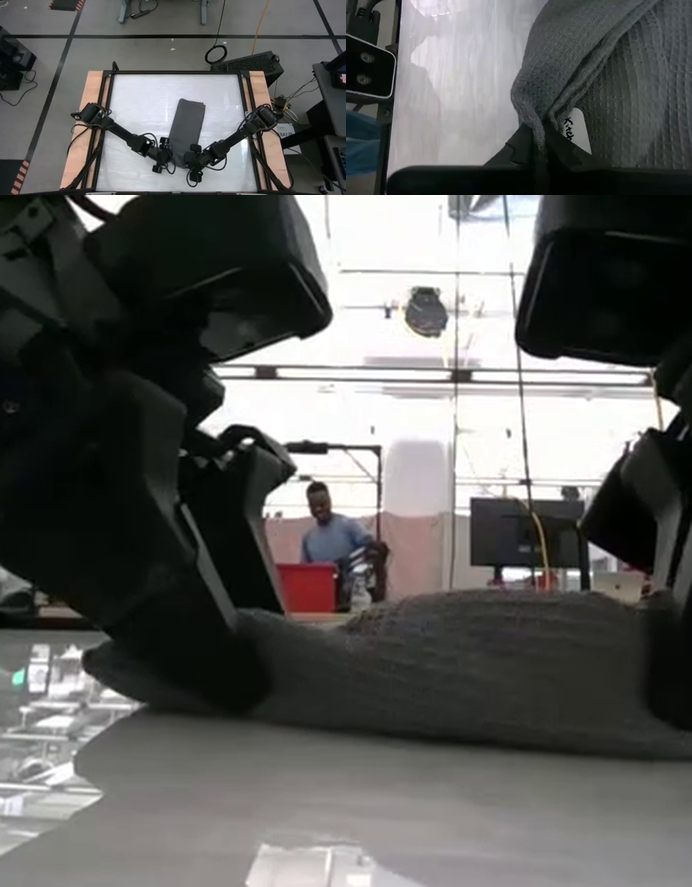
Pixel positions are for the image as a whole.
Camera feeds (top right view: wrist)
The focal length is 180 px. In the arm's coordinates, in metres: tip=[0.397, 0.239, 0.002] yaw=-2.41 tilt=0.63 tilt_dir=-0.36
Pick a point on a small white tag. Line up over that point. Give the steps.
Small white tag: pixel (576, 127)
Spot straight below the gripper: (536, 128)
Offset right in the picture ~ 0.024 m
Offset up in the picture ~ 0.000 m
Picture right, in the arm's axes = (cos(yaw), sin(yaw)) = (cos(-2.41), sin(-2.41)) = (-0.744, -0.668)
Picture up, in the arm's axes = (-sin(yaw), cos(yaw)) = (0.668, -0.744)
Move = offset right * picture right + offset up * picture up = 0.024 * (-0.744, -0.668) + 0.000 * (0.668, -0.744) = (-0.018, -0.016) m
New position = tip + move = (0.397, 0.239) + (-0.018, -0.016) = (0.379, 0.223) m
Length of the move = sqrt((-0.018)**2 + (-0.016)**2) = 0.024 m
Lined up already (within 0.02 m)? 0.024 >= 0.02, so no
